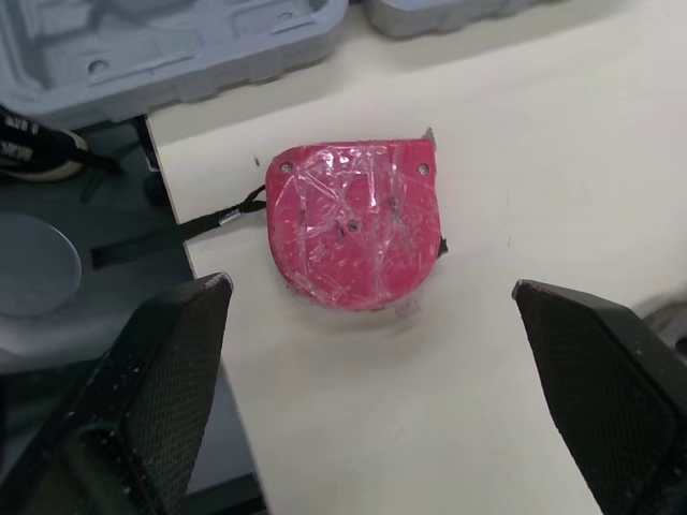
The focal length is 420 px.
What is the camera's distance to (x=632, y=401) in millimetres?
62

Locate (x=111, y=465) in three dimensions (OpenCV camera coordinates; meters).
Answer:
(-0.031, 0.027, 0.055)

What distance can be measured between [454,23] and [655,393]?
14.7cm

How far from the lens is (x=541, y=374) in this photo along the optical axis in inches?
3.60

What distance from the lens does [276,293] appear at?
0.481 ft

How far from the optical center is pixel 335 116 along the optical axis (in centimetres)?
15.6

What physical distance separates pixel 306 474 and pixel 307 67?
0.474 ft

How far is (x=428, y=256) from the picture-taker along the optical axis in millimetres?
136

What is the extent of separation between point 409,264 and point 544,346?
5.4 centimetres

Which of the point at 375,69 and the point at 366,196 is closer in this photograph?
the point at 366,196

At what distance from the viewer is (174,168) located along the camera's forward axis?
14.8 cm

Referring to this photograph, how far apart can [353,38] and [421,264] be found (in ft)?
0.303

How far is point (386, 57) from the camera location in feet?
0.522

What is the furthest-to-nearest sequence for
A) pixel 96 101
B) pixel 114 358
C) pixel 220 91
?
pixel 220 91 → pixel 96 101 → pixel 114 358

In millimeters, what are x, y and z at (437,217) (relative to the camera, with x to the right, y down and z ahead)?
(30, -14, 138)

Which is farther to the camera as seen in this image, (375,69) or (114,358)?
(375,69)

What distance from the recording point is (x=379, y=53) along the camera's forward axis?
15.9 cm

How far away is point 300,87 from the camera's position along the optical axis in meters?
0.155

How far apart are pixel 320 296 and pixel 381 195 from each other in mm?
39

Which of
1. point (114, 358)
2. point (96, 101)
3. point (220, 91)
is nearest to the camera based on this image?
point (114, 358)

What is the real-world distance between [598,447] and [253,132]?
137mm

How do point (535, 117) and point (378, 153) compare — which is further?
point (535, 117)

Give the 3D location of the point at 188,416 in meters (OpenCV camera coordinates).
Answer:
(-0.027, 0.027, 0.072)
